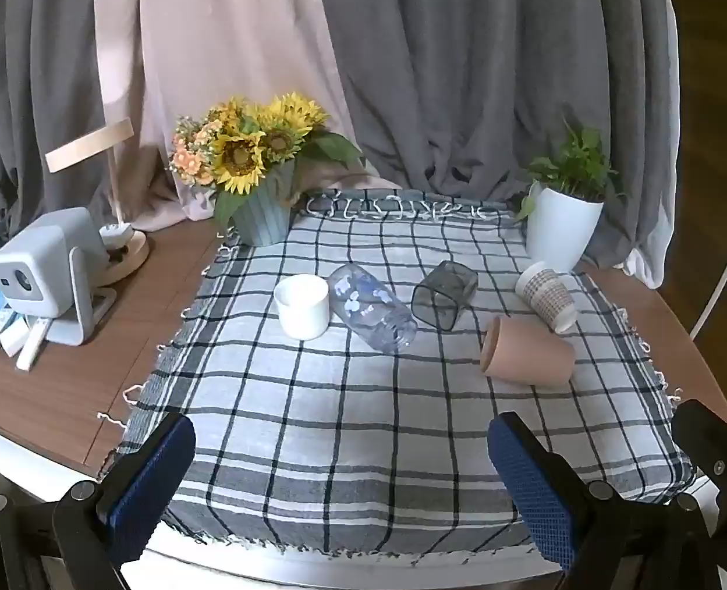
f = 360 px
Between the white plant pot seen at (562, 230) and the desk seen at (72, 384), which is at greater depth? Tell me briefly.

My answer is the white plant pot.

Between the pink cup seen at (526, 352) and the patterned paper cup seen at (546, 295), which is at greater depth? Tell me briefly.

My answer is the patterned paper cup.

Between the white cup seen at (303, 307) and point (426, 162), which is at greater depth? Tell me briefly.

My answer is point (426, 162).

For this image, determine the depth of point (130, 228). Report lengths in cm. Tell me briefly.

I'd estimate 64.3cm.

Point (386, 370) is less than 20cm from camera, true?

no

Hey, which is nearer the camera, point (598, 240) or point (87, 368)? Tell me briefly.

It's point (87, 368).

